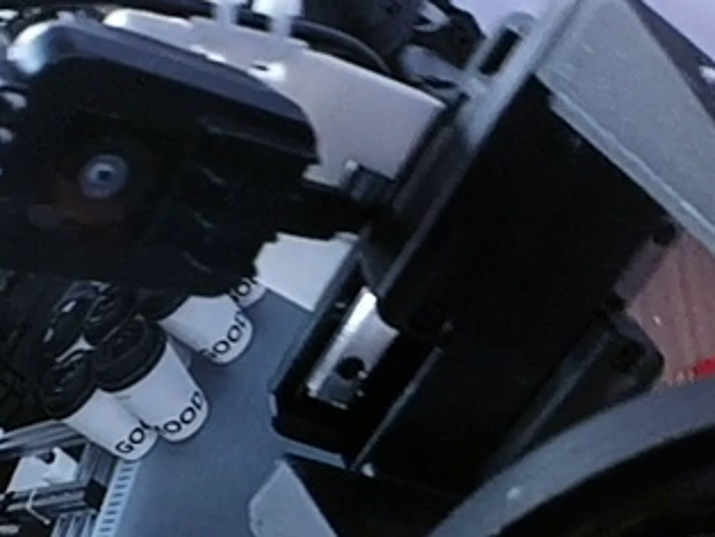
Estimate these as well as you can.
Let me know the depth of point [190, 410].
A) 78.9 centimetres B) 117.3 centimetres C) 53.0 centimetres D) 174.4 centimetres
Answer: A
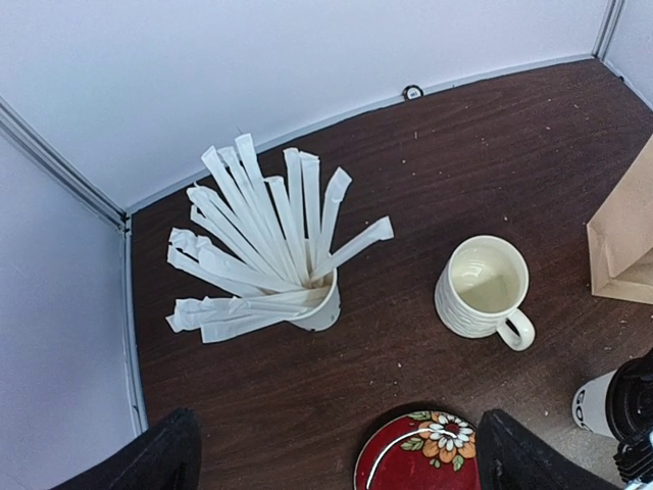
Let me know the depth of point [559, 231].
A) 19.7 centimetres B) 42.1 centimetres
Answer: B
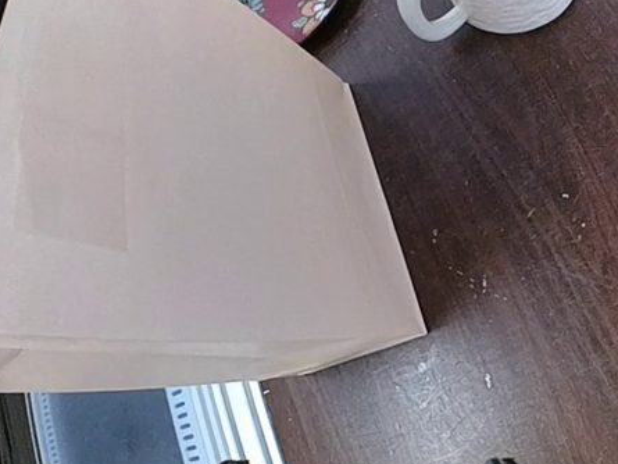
Let me know the depth of point [3, 22].
A) 12.4 centimetres B) 48.7 centimetres C) 24.5 centimetres D) 96.8 centimetres
Answer: A
